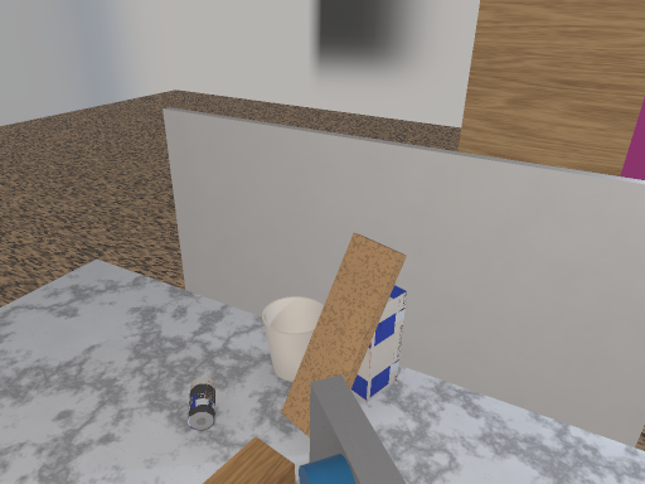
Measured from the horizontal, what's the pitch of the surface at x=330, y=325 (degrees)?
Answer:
Roughly 61°
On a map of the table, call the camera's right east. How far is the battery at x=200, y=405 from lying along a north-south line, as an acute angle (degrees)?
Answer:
Roughly 11°
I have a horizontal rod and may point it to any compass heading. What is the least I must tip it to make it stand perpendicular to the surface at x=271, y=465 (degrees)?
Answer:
Roughly 90°
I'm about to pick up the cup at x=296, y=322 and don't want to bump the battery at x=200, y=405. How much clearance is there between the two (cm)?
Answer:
Roughly 8.5 cm
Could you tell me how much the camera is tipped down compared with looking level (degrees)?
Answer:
Roughly 27°
